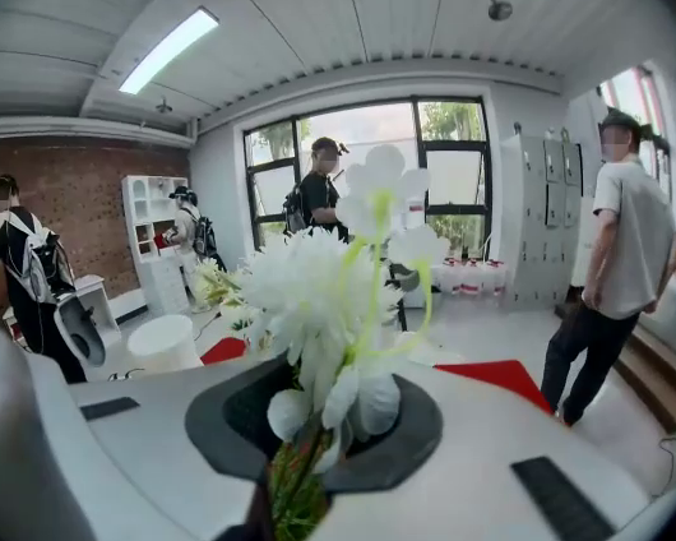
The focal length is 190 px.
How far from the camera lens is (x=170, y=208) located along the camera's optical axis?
225.0 centimetres

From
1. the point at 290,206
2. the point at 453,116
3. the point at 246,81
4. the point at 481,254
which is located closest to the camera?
the point at 290,206

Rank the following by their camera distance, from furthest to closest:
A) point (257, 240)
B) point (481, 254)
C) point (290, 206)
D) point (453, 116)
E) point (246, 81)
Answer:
1. point (257, 240)
2. point (481, 254)
3. point (453, 116)
4. point (246, 81)
5. point (290, 206)

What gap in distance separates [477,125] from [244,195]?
3595 millimetres

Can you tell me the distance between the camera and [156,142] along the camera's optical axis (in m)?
1.81

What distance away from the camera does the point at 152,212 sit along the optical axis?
1.95m

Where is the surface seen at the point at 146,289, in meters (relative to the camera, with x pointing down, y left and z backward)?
(0.318, 2.644, -1.963)

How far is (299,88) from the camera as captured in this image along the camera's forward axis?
72.17 inches

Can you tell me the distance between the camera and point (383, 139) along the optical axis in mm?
2265

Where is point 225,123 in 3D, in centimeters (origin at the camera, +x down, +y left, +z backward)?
(-235.6, 178.3, -228.5)

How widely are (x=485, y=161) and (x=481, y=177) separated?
22.6 centimetres

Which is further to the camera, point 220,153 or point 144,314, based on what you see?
point 220,153

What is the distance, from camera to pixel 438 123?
2001mm

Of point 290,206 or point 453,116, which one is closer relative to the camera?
point 290,206

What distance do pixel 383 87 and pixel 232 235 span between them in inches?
120.83

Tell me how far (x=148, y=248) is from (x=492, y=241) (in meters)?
4.82

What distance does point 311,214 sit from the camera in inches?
49.07

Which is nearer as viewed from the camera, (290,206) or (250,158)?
(290,206)

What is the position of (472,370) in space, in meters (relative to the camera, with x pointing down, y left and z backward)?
(0.235, -0.313, -0.384)

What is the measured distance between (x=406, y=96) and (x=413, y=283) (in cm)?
245.4

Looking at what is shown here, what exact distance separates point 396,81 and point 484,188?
1774 mm

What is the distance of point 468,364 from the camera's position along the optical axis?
0.40 meters

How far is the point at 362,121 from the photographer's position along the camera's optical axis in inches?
88.06
